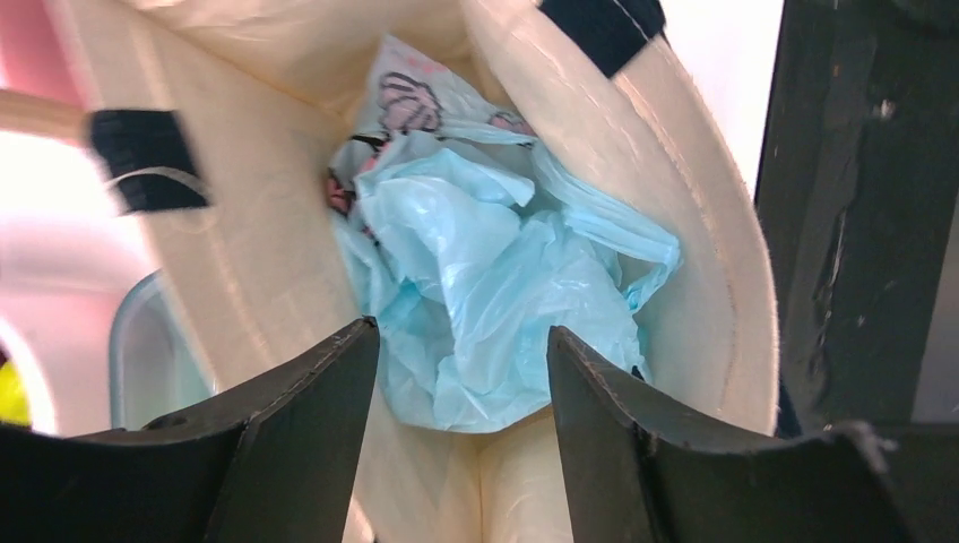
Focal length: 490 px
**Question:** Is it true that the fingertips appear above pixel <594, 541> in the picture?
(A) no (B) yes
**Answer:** B

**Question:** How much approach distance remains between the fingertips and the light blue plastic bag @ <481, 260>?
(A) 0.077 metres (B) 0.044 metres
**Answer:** A

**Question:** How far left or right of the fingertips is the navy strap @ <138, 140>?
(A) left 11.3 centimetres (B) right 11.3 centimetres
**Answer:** A

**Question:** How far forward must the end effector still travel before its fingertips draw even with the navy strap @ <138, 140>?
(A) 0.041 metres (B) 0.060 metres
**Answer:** B

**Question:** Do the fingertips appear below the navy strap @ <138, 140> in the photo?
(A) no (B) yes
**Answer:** B

